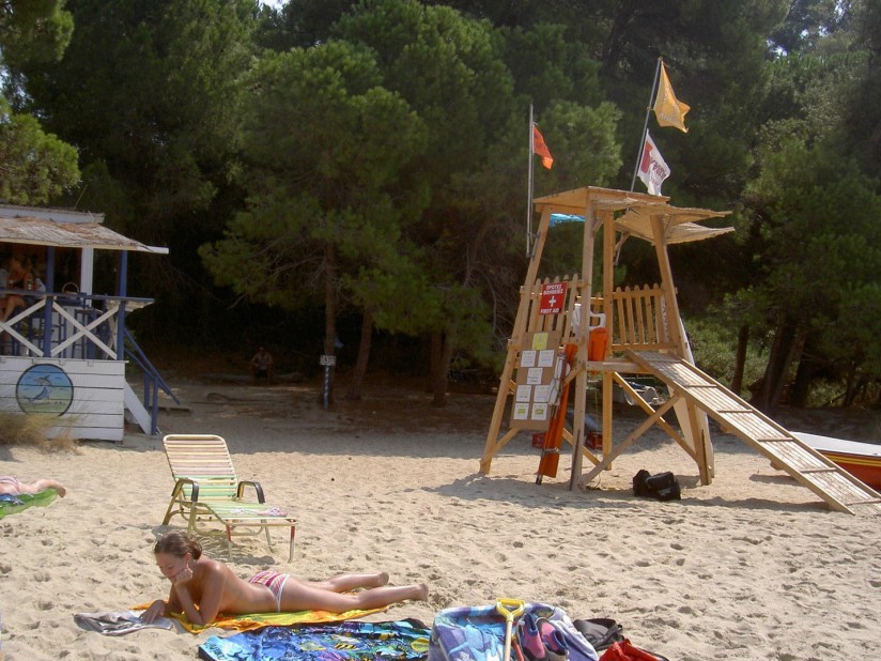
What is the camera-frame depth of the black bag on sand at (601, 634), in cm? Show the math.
Opposite edges: (575, 628), (623, 628)
Actual size across the view ~ 23.5 cm
Apparent size = 623 - 575 = 48 px
Focal length ~ 1000 px
Distance = focal length * actual size / apparent size = 1000 * 23.5 / 48 = 489.6 cm
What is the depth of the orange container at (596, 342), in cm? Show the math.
Opposite edges: (599, 326), (596, 361)
Actual size across the view ~ 38.3 cm
Apparent size = sqrt((599 - 596)**2 + (361 - 326)**2) = 35 px
Distance = focal length * actual size / apparent size = 1000 * 38.3 / 35 = 1094.3 cm
